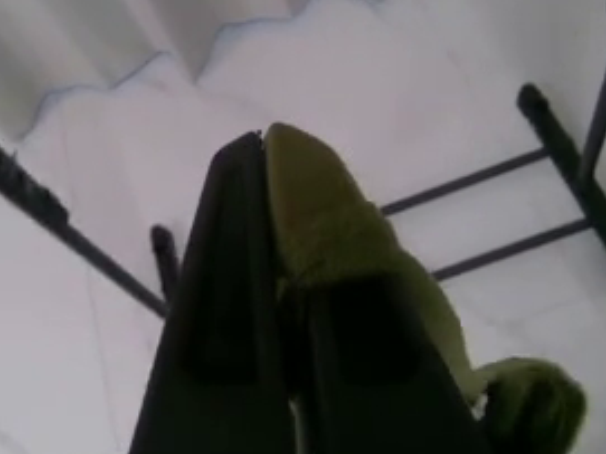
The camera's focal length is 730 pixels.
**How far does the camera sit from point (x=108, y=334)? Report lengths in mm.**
1322mm.

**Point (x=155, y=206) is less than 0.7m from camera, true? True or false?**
False.

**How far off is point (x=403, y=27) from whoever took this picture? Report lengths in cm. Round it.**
148cm.

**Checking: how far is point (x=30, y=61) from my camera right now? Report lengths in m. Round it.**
1.45m.

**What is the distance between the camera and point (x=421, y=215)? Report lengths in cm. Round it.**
131cm.

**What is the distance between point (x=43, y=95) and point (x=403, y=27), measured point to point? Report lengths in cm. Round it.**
79cm.

